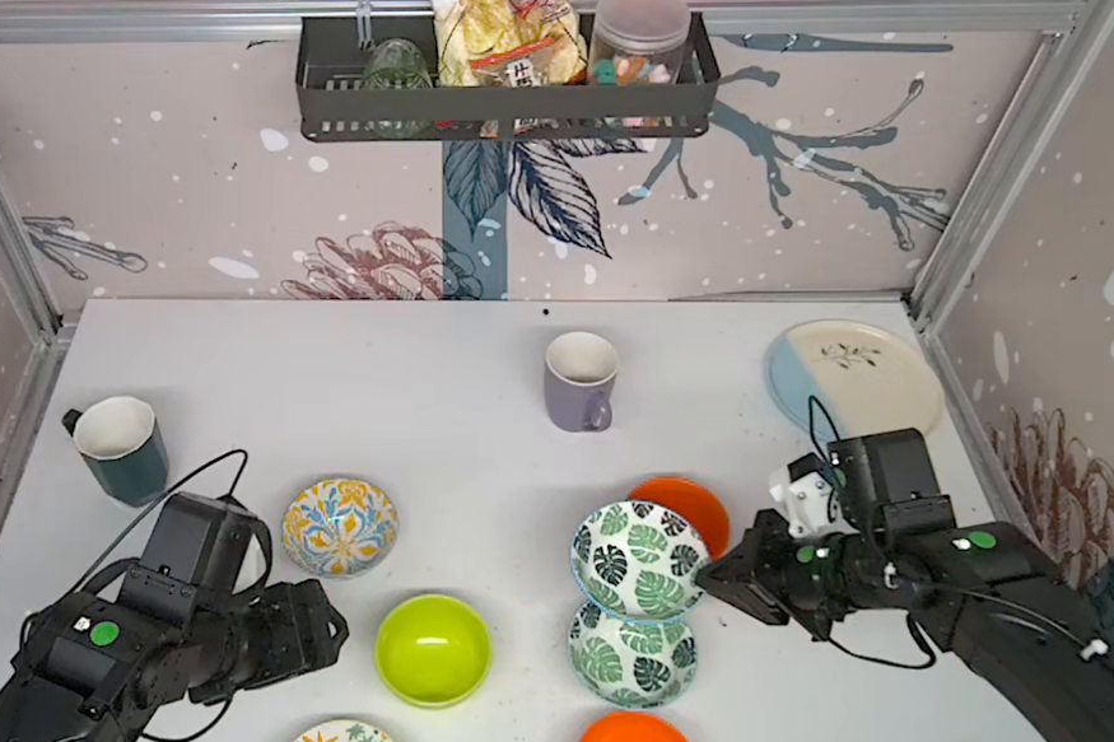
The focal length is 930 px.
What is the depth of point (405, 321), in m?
1.254
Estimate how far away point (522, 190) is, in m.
1.174
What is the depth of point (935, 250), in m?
1.208
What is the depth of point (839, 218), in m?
1.219
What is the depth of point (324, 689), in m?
0.903
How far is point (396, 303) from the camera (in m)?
1.260
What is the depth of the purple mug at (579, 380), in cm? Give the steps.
Opposite edges: (579, 326), (579, 433)
True span ~ 12.4 cm
Apparent span = 433 - 326 = 107 px
Depth = focal length * true span / apparent span = 930 * 12.4 / 107 = 107.8 cm
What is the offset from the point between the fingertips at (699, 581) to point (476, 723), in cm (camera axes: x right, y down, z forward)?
-19.3, 15.0, 6.8
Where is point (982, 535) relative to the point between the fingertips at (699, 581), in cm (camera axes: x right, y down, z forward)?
11.8, -7.6, -22.2
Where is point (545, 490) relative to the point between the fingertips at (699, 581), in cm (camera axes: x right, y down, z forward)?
-10.8, -5.3, 23.6
